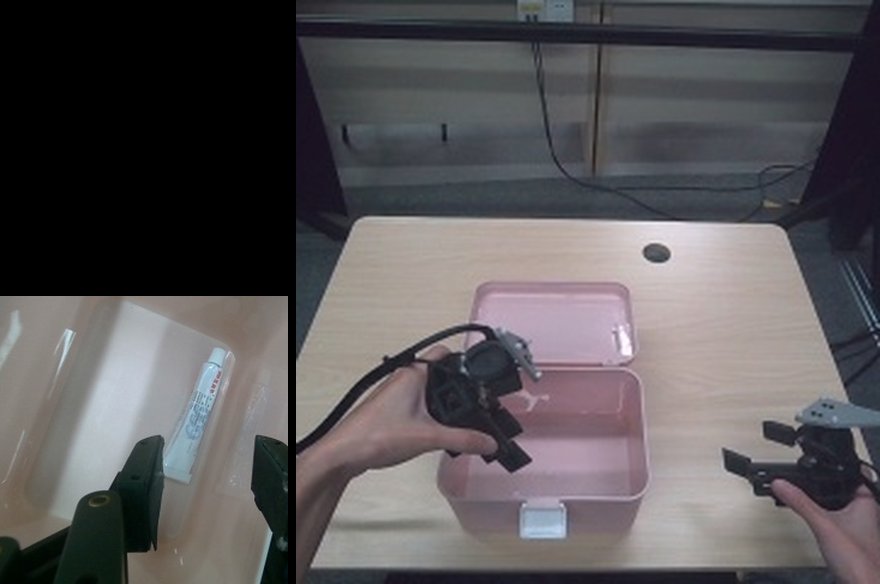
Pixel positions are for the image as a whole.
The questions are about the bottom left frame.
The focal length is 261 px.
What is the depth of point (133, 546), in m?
0.08
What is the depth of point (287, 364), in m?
0.16
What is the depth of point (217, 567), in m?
0.17
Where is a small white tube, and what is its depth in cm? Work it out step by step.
Location: (202, 410)
Edge pixels: (173, 478), (215, 348)
Span in pixels = √((215 - 173)² + (478 - 348)²) = 137 px
Physical span ≈ 13.3 cm
Distance = focal length · physical span / span in pixels = 261 · 13.3 / 137 = 25.3 cm
